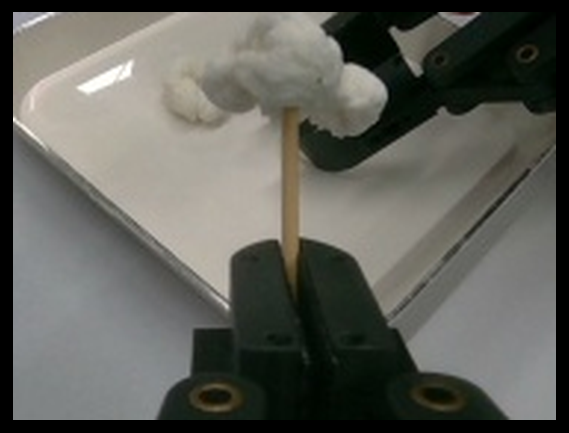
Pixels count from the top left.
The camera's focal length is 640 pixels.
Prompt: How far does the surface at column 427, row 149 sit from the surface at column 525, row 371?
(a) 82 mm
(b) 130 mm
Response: a

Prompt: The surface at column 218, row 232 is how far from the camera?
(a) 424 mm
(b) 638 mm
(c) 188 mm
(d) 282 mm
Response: c

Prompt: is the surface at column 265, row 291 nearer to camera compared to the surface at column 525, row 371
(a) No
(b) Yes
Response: b

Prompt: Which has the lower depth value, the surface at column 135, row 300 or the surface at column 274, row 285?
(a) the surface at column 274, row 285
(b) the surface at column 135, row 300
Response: a

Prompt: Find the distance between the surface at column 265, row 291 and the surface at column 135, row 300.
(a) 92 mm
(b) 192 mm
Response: a

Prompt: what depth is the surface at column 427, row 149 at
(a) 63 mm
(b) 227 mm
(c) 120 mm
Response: b

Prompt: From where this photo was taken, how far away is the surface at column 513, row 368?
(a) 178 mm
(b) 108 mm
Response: a

